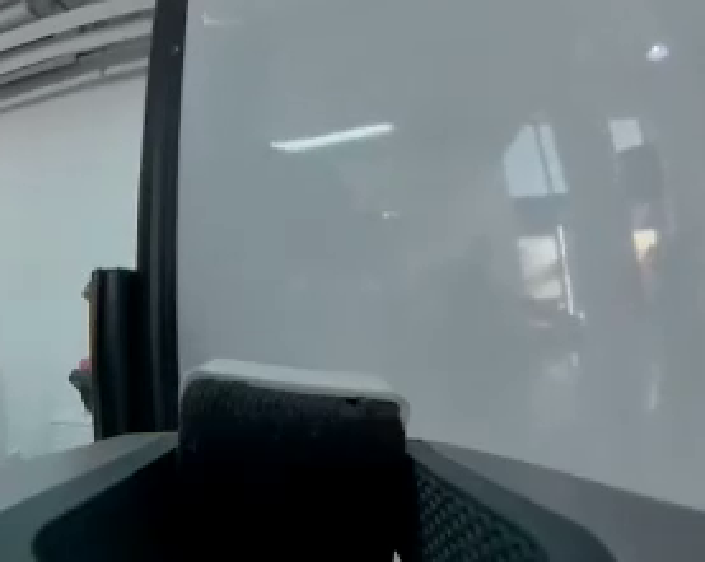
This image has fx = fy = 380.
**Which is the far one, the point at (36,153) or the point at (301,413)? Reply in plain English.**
Of the two, the point at (36,153) and the point at (301,413), the farther is the point at (36,153).

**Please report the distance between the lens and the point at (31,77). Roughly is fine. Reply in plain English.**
Looking through the camera, the point at (31,77) is about 176 centimetres away.

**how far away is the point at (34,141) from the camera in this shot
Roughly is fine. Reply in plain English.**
The point at (34,141) sits 180 centimetres from the camera.

